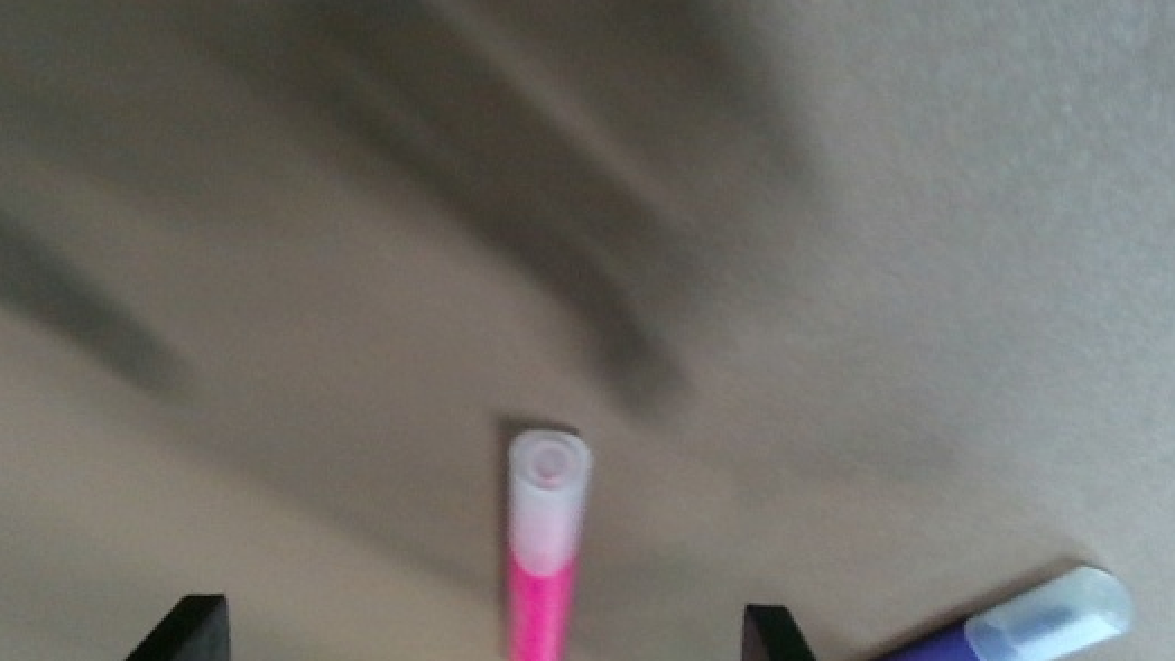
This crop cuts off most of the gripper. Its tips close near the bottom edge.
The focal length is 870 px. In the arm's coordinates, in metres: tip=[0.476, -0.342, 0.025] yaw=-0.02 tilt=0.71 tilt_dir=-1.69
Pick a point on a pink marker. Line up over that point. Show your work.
Pink marker: at (550, 464)
Where the gripper would land: (503, 500)
Gap right in the image ≈ 0.011 m
Gap up in the image ≈ 0.021 m
Image right, in the arm's axes = (cos(yaw), sin(yaw)) = (cos(-0.02), sin(-0.02)) = (1.000, -0.020)
Image up, in the arm's axes = (-sin(yaw), cos(yaw)) = (0.020, 1.000)
Move = gap right × image right + gap up × image up = 0.011 × (1.000, -0.020) + 0.021 × (0.020, 1.000) = (0.011, 0.021) m
New position = tip + move = (0.476, -0.342) + (0.011, 0.021) = (0.487, -0.321) m
Distance to move = √(0.011² + 0.021²) = 0.024 m
Lined up already (within 0.02 m)? 0.024 ≥ 0.02, so no
